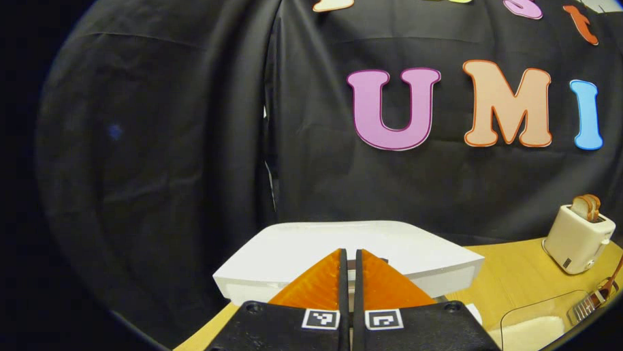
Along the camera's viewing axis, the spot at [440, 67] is 0.494 m out.
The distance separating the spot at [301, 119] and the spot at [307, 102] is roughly 0.072 m.
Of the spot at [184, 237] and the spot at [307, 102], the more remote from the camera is the spot at [307, 102].
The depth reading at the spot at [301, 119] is 0.742 m.
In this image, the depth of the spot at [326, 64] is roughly 0.672 m.
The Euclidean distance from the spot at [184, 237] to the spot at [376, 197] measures 0.613 m.
